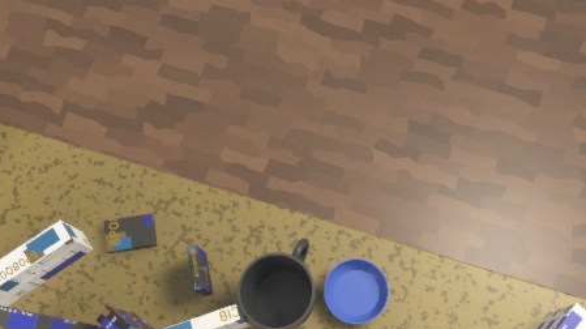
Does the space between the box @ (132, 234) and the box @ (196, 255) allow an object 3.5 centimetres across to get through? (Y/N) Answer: Y
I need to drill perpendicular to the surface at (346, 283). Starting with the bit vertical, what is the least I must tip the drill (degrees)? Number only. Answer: 0
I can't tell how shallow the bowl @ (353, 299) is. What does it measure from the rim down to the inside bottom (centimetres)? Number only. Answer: 2.4
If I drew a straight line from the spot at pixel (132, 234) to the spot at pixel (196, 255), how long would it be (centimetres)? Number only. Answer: 11.9
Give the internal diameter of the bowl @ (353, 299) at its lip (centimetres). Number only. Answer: 7.9
